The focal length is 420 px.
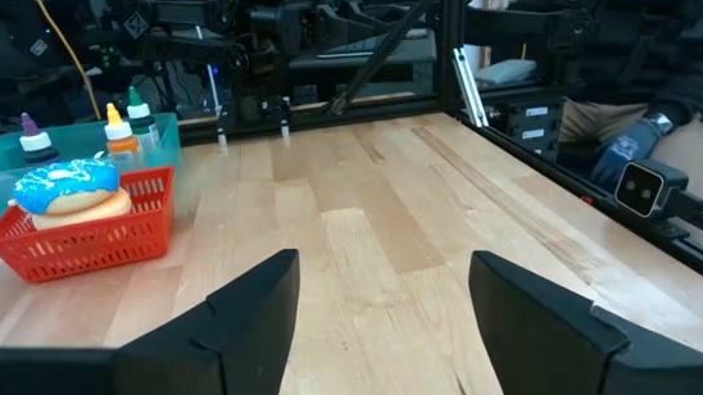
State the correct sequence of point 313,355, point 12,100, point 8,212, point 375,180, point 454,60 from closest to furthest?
1. point 313,355
2. point 8,212
3. point 375,180
4. point 454,60
5. point 12,100

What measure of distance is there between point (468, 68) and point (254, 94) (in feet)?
1.214

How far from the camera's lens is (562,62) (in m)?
0.802

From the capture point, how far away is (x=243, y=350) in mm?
67

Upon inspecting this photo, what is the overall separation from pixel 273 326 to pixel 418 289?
274 mm

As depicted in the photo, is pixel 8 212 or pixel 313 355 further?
pixel 8 212

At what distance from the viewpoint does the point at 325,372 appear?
275 millimetres

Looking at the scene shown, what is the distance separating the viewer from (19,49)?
2.625m

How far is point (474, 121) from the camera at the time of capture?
69.7 centimetres

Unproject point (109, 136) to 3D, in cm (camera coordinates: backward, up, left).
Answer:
(-48.8, 7.3, 28.9)

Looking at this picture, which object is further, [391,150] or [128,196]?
[391,150]

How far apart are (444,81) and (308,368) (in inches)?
24.11

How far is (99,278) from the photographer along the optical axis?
0.383 m

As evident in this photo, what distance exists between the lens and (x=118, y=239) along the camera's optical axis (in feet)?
1.248

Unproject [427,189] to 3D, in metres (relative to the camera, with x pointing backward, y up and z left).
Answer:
(-0.502, 0.010, -0.091)

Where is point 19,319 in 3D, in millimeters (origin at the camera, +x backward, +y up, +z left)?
(-338, -102, 276)

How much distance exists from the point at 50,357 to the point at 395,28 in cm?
73.2

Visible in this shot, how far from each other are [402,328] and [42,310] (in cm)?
30.3

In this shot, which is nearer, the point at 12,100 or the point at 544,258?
the point at 544,258

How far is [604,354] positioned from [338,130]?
68.5 centimetres

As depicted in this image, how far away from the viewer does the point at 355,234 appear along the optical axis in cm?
42.3

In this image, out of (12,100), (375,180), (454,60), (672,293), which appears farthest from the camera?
(12,100)

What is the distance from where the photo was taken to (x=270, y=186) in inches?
21.19
